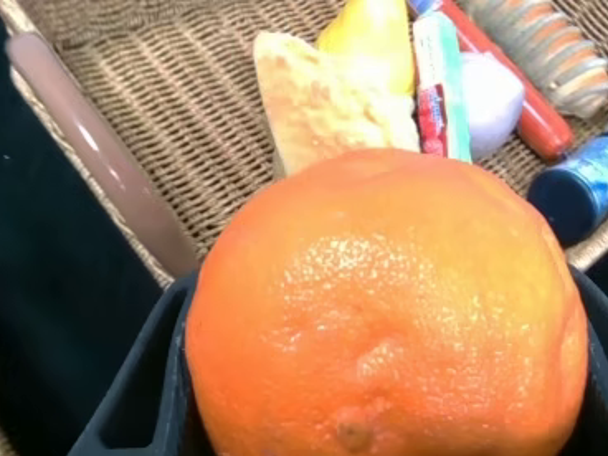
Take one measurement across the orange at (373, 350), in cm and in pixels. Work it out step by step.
Actual size ≈ 6.1 cm
Edges: (203, 419), (569, 273)
Apparent size = √((569 - 203)² + (419 - 273)²) = 394 px
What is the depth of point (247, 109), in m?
0.326
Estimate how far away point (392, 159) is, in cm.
8.9
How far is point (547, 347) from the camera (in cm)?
7.5
